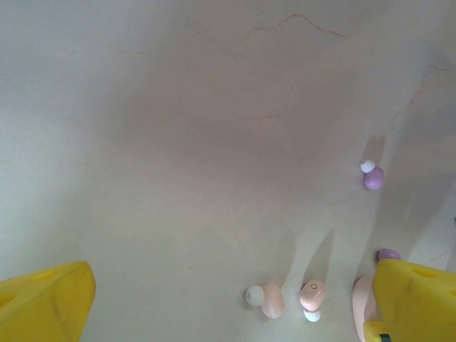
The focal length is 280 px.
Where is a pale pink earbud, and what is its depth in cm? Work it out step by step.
Position in the image: (312, 295)
Edges: (307, 317), (316, 280)
Apparent size = √((316 − 307)² + (317 − 280)²) = 38 px
Real size ≈ 2.6 cm
Depth = focal length × real size ÷ apparent size = 280 × 2.6 ÷ 38 = 19.2 cm
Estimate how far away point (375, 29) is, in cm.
30.9
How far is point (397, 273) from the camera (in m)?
0.08
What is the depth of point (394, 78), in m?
0.31
